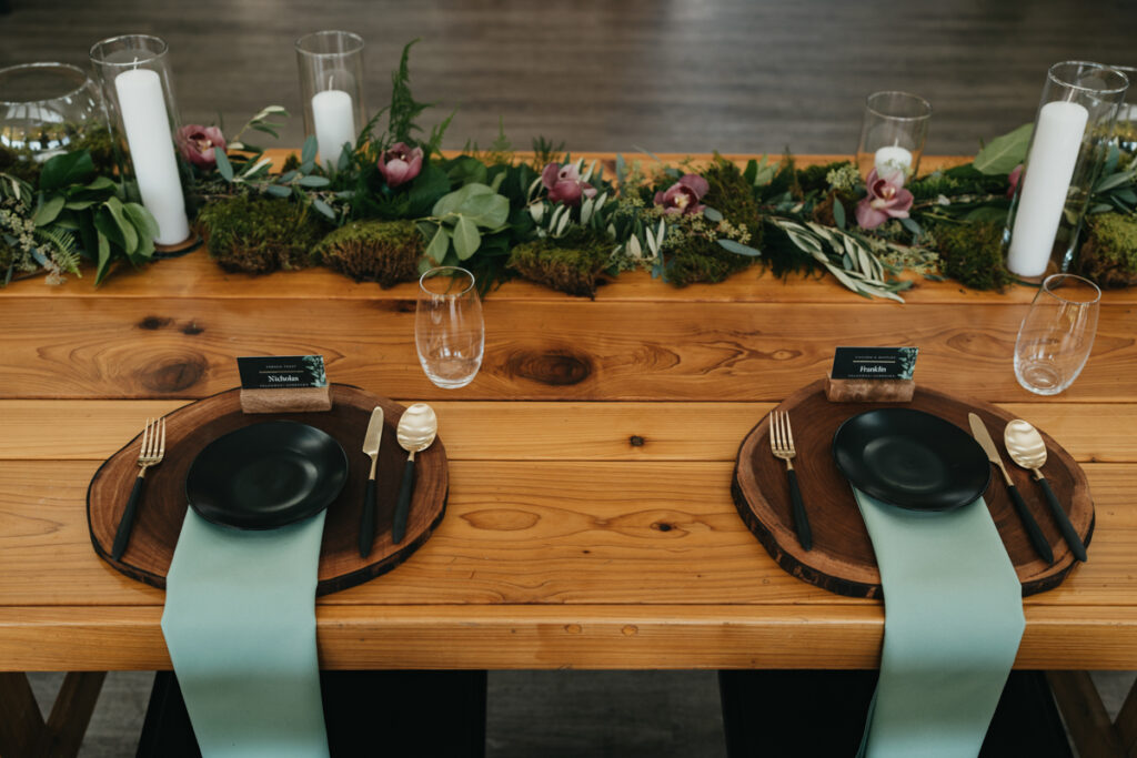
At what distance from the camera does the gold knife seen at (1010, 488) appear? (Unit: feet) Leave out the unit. 4.8
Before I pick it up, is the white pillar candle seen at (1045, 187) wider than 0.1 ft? Yep
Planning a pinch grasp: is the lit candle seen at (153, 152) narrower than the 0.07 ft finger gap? Nope
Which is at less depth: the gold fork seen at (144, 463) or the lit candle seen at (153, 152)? gold fork
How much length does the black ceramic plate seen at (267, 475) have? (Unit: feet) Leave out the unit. 0.5
